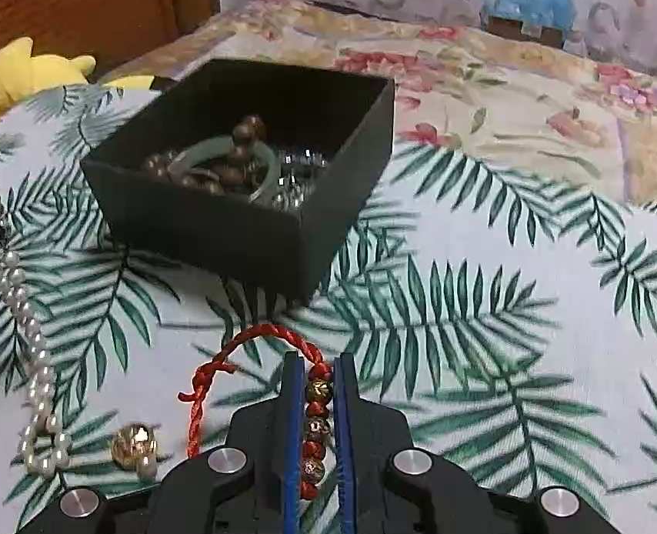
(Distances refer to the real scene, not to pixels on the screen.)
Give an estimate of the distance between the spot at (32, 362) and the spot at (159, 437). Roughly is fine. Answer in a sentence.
My estimate is 82 mm.
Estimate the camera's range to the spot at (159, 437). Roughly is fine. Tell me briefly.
Around 178 mm.
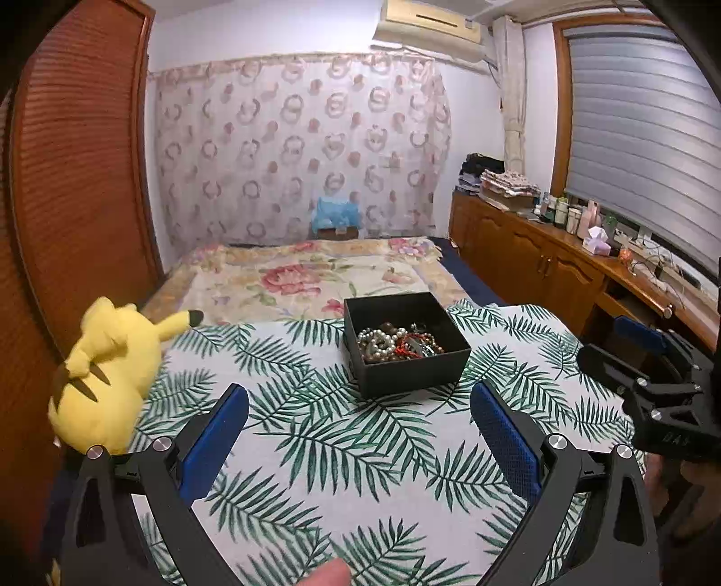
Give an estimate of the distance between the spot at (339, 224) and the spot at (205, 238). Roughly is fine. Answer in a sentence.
My estimate is 1094 mm.
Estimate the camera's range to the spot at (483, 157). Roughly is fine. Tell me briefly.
Around 1798 mm.
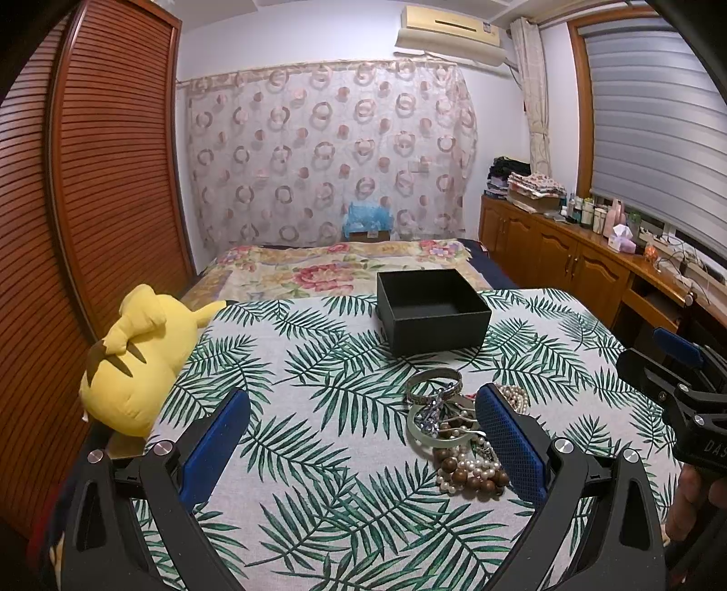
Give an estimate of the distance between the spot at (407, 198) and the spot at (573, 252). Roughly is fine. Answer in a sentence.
My estimate is 1323 mm.
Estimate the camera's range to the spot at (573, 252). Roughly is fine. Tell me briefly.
Around 1206 mm.
